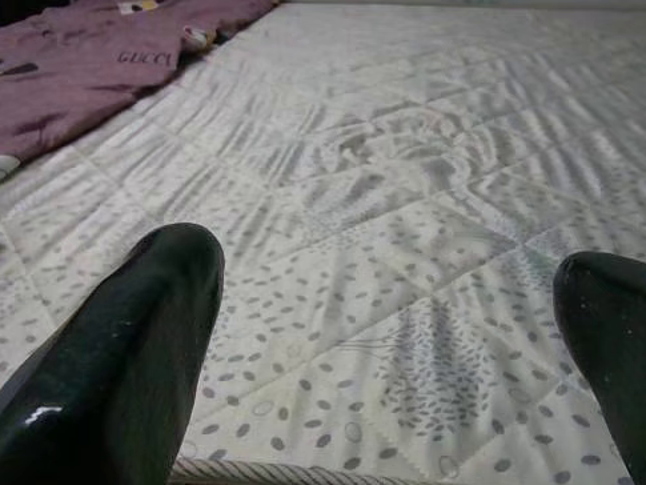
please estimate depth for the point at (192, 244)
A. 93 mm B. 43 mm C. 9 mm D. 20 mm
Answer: A. 93 mm
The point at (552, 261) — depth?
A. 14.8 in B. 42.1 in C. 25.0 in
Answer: A. 14.8 in
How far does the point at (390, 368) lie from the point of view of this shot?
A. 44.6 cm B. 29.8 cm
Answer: B. 29.8 cm
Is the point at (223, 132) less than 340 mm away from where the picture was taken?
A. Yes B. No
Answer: B. No
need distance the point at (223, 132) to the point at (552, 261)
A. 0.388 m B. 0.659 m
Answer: A. 0.388 m
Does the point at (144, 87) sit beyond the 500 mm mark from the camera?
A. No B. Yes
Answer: B. Yes
